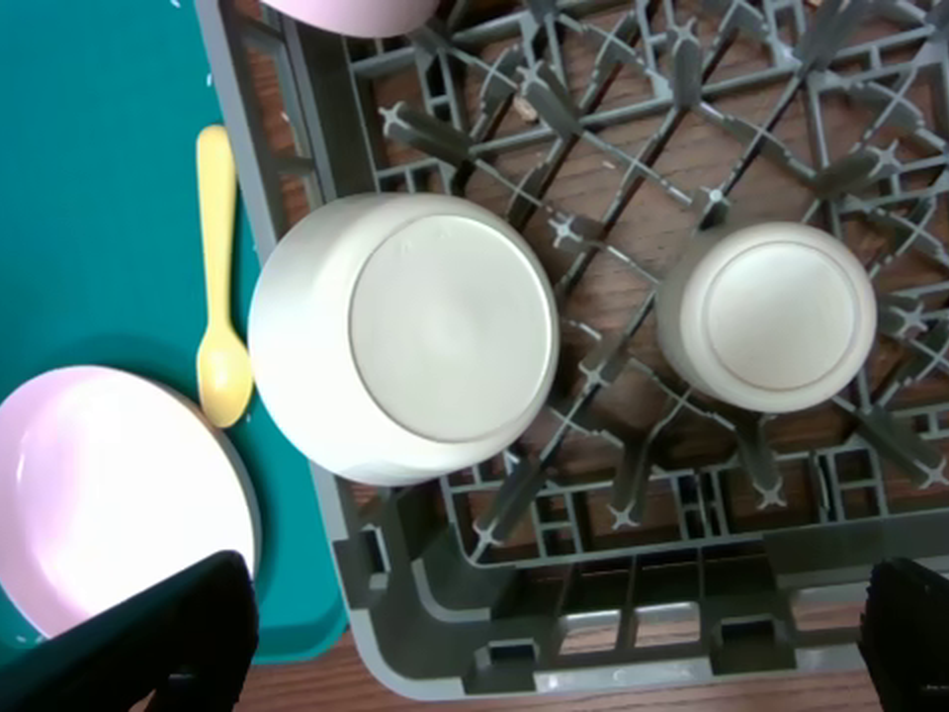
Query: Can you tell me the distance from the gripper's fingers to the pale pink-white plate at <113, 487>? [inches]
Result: Looks like 15.3 in.
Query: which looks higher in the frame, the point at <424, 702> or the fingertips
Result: The fingertips are higher in the frame.
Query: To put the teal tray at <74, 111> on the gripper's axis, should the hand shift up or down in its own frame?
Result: For pointing at the teal tray at <74, 111>, the required vertical shift in the gripper's own frame is up.
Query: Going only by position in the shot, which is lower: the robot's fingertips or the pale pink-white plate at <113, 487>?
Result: In the shot, the robot's fingertips appear lower than the pale pink-white plate at <113, 487>.
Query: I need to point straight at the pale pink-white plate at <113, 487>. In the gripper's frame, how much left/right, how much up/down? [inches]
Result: The gripper should go 10.4 in left and 6.2 in down.
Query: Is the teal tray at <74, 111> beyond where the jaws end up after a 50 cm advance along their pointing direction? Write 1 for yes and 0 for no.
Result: 0
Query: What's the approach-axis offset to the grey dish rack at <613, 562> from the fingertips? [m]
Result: Roughly 0.172 m ahead of the tips.
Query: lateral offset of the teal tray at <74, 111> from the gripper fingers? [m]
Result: Close to 0.272 m left.
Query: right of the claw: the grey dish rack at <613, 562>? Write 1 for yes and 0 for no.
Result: 1
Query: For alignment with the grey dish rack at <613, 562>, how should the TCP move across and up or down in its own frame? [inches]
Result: To center the grey dish rack at <613, 562> on the tool axis, the gripper moves 1.0 in right and 6.0 in down.
